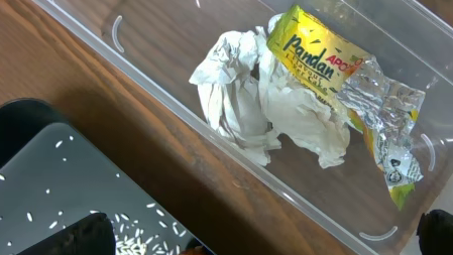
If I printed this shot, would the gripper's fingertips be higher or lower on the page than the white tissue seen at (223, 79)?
lower

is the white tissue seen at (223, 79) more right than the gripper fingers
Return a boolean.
false

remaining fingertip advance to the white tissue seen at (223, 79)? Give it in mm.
~136 millimetres

